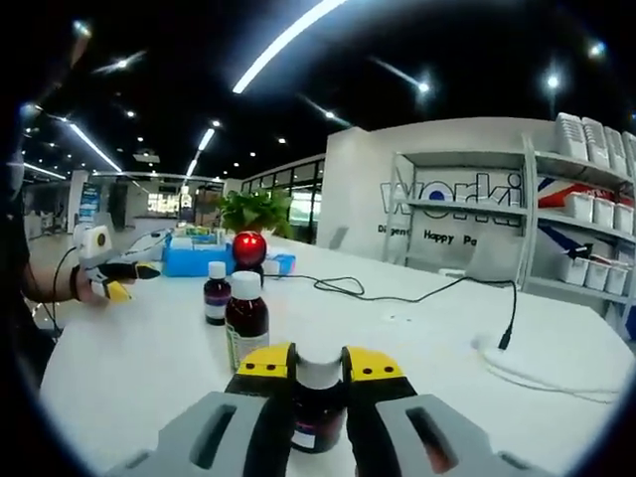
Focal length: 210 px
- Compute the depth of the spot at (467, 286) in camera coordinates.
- approximately 67.0 cm
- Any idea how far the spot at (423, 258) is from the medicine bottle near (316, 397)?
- approximately 250.1 cm
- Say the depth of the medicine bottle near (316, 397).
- approximately 9.9 cm
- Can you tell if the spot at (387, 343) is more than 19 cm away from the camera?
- yes
